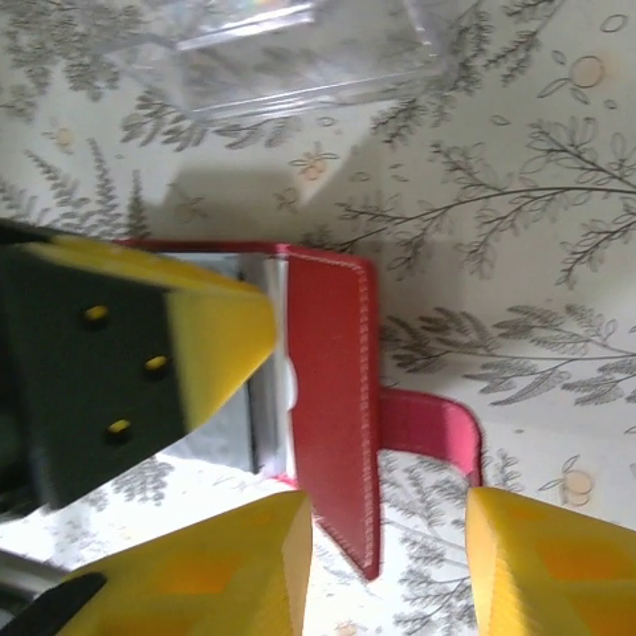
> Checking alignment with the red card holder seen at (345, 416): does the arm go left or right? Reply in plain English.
left
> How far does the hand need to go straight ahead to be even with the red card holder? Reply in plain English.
7 centimeters.
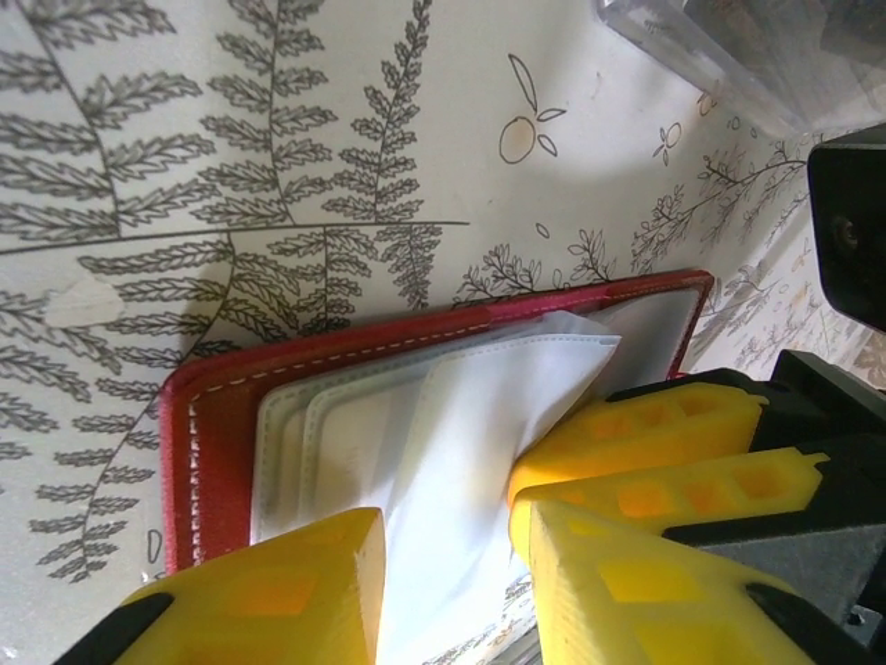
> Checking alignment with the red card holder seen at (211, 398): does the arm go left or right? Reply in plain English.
left
